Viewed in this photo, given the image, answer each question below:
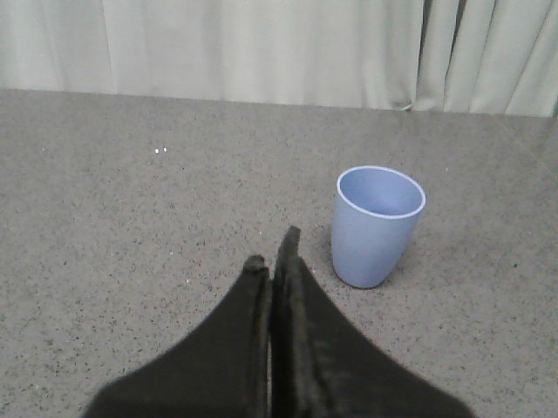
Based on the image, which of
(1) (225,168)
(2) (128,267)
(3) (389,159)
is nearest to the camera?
(2) (128,267)

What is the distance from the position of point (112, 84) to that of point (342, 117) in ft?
1.309

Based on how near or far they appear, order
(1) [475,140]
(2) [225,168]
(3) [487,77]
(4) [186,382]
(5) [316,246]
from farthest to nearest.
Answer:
(3) [487,77]
(1) [475,140]
(2) [225,168]
(5) [316,246]
(4) [186,382]

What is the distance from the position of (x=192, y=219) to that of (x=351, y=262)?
0.639 ft

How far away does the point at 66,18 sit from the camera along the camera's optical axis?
66.9 centimetres

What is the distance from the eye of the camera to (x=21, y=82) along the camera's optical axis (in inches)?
28.72

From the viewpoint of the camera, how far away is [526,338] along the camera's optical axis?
1.289 feet

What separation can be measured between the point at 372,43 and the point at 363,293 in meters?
0.455

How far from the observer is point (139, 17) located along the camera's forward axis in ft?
2.203

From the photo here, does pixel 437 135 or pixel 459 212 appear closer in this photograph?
pixel 459 212

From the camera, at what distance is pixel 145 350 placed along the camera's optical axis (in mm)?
357

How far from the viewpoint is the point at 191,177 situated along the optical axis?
1.844 ft

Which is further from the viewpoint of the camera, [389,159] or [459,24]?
[459,24]

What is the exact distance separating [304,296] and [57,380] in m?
0.320

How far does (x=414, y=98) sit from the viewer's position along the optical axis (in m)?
0.771

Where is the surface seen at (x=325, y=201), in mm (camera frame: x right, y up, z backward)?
(58, -15, -539)

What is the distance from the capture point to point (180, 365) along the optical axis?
66 millimetres

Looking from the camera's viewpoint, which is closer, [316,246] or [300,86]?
[316,246]

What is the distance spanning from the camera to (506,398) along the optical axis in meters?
0.344

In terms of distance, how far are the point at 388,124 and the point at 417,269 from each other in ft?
1.111

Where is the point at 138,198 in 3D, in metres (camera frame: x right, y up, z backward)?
(-0.171, -0.010, -0.519)

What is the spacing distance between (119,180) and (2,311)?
210mm

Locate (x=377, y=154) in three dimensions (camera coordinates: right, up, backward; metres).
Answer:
(0.148, 0.053, -0.645)
